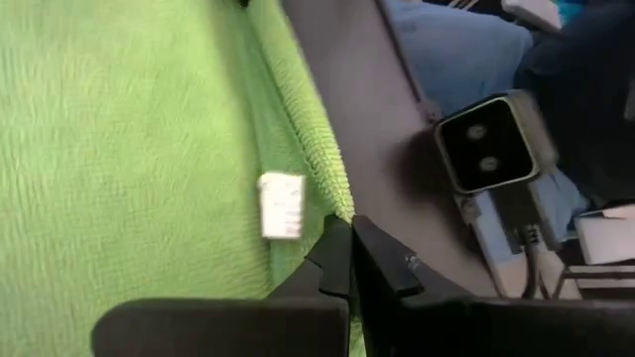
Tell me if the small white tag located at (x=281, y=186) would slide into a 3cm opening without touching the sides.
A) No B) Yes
B)
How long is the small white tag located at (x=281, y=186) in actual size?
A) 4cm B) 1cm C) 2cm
C)
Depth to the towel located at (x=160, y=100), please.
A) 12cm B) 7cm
A)
